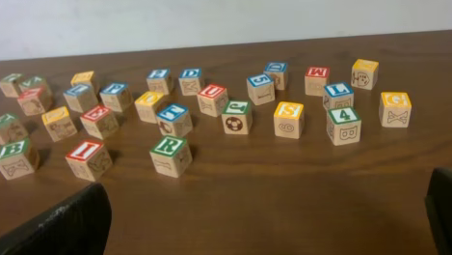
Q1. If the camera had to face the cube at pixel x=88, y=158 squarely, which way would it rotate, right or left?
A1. left

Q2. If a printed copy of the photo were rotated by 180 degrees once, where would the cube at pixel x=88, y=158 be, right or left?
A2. right

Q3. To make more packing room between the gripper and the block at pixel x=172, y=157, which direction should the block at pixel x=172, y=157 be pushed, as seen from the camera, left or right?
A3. left

